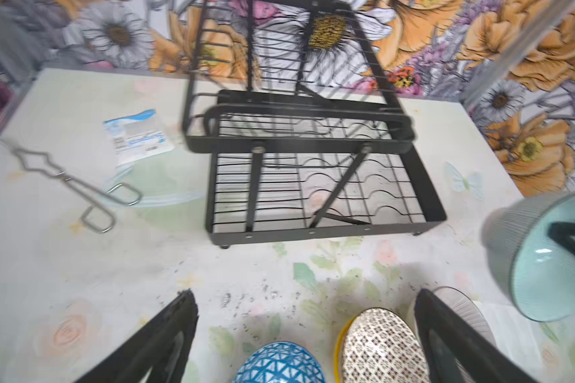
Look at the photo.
Q1. Along the tool's pointing axis, how far past the tip is the pale teal ringed bowl seen at x=554, y=282?
1: 84 mm
2: 300 mm
3: 159 mm
A1. 1

Q2. How far past the fingertips, in the pointing direction, is the dish rack seen at x=287, y=146?
1: 116 mm
2: 14 mm
3: 28 mm
4: 57 mm
A2. 1

Q3. how far left right up down to get on the dish rack seen at x=287, y=146
1: 15 mm left, 26 mm down
2: 15 mm left, 26 mm up
A3. 2

Q4. distance left right from fingers to the pale teal ringed bowl seen at x=554, y=282?
1: 238 mm left
2: 238 mm right
A4. 2

